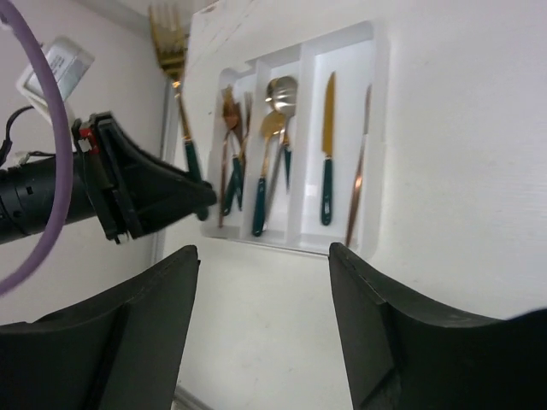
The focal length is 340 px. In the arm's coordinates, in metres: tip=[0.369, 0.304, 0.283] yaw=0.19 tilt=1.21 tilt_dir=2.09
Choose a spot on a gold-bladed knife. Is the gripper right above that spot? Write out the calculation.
Gold-bladed knife: pixel (331, 87)
Where the gripper would land: (435, 264)
Gap right in the picture: about -0.095 m
Gap up in the picture: about 0.226 m
Picture right, in the arm's axes = (cos(yaw), sin(yaw)) = (cos(0.19), sin(0.19)) = (0.982, 0.189)
Picture up, in the arm's axes = (-sin(yaw), cos(yaw)) = (-0.189, 0.982)
Move = gap right * picture right + gap up * picture up = -0.095 * (0.982, 0.189) + 0.226 * (-0.189, 0.982) = (-0.136, 0.204) m
Target = tip + move = (0.369, 0.304) + (-0.136, 0.204) = (0.233, 0.508) m
Distance to move = sqrt((-0.136)^2 + 0.204^2) = 0.245 m
Lined up (within 0.02 m)? 0.245 >= 0.02, so no
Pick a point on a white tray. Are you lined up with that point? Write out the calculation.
White tray: pixel (354, 51)
Where the gripper would land: (435, 264)
Gap right in the picture: about -0.061 m
Gap up in the picture: about 0.262 m
Picture right, in the arm's axes = (cos(yaw), sin(yaw)) = (cos(0.19), sin(0.19)) = (0.982, 0.189)
Picture up, in the arm's axes = (-sin(yaw), cos(yaw)) = (-0.189, 0.982)
Move = gap right * picture right + gap up * picture up = -0.061 * (0.982, 0.189) + 0.262 * (-0.189, 0.982) = (-0.109, 0.246) m
Target = tip + move = (0.369, 0.304) + (-0.109, 0.246) = (0.260, 0.550) m
Distance to move = sqrt((-0.109)^2 + 0.246^2) = 0.269 m
Lined up (within 0.02 m)? 0.269 >= 0.02, so no
